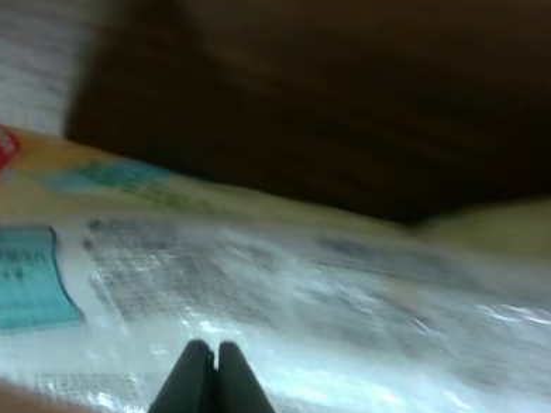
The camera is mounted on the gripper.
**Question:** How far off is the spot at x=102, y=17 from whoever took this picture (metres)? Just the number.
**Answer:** 0.116

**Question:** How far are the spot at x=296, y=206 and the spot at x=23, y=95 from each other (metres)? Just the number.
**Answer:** 0.091

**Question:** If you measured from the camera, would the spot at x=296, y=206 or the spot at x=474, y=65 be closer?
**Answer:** spot at x=474, y=65

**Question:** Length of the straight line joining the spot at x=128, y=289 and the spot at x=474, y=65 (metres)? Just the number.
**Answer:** 0.102

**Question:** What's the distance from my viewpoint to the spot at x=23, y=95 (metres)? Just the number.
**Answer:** 0.132

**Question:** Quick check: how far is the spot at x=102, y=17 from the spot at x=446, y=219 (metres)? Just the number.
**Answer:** 0.106

